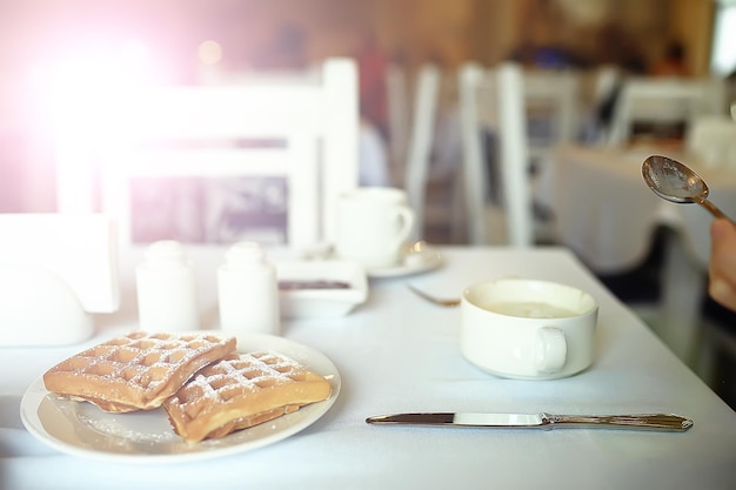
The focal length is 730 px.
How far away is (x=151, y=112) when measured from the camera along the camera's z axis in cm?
97

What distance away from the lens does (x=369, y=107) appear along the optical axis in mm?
3264

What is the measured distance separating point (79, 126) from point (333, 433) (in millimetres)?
673

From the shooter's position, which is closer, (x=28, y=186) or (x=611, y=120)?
(x=28, y=186)

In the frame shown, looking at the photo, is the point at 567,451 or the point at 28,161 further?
the point at 28,161

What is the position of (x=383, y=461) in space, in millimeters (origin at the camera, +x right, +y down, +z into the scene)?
(8, 114, 387)

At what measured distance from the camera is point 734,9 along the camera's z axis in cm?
561

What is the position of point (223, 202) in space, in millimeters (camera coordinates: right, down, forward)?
(-349, -103, 1776)

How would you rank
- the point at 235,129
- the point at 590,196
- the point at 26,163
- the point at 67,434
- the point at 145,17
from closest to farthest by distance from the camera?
the point at 67,434, the point at 235,129, the point at 590,196, the point at 26,163, the point at 145,17

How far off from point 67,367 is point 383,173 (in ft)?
6.95

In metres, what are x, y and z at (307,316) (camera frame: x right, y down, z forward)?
(-0.05, 0.06, 0.62)

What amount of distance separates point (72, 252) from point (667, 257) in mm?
1327

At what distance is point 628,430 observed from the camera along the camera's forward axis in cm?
42

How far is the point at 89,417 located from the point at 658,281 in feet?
5.32

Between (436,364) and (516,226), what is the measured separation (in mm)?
1111

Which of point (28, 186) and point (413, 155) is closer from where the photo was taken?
point (28, 186)

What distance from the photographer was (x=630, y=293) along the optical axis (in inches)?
69.9

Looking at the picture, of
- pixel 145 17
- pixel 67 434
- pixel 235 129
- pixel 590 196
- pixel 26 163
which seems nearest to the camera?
pixel 67 434

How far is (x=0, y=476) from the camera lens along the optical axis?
0.38 meters

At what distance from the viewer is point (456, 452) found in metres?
0.40

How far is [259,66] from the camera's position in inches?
207

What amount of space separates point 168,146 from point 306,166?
4.13 ft

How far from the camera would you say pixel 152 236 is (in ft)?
5.98
